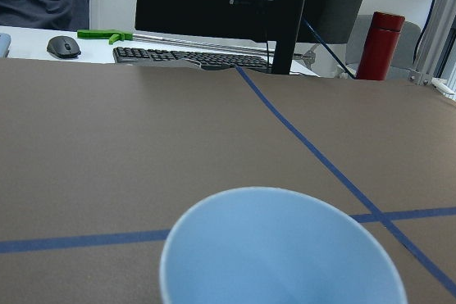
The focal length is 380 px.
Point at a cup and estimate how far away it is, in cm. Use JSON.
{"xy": [282, 262], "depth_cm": 17.6}
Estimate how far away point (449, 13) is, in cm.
68.3
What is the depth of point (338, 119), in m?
0.51
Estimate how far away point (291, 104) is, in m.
0.54
